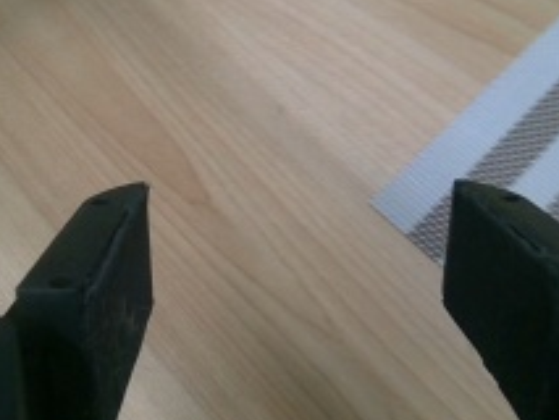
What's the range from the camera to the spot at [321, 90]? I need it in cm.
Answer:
approximately 18.2 centimeters
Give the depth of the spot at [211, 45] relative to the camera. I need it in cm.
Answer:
approximately 18.9 centimeters
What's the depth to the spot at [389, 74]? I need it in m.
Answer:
approximately 0.184 meters
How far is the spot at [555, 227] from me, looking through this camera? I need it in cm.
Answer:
approximately 8.5 centimeters
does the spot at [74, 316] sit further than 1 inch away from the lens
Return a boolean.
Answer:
true
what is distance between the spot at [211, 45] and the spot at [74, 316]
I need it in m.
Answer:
approximately 0.139 meters
